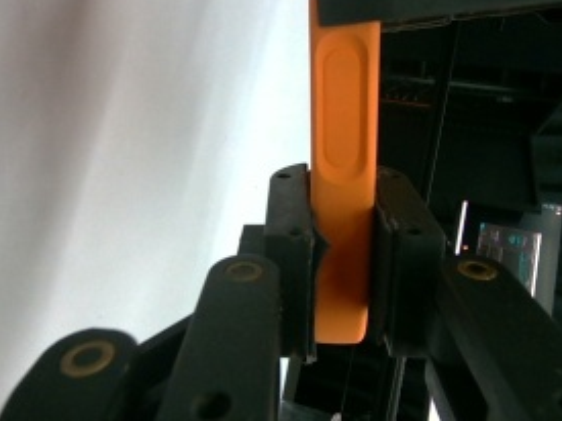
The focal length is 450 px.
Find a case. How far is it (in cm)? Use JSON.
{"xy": [342, 184], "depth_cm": 8.6}
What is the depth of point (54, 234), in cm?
13.9
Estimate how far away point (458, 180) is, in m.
1.91
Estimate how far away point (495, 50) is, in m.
1.65
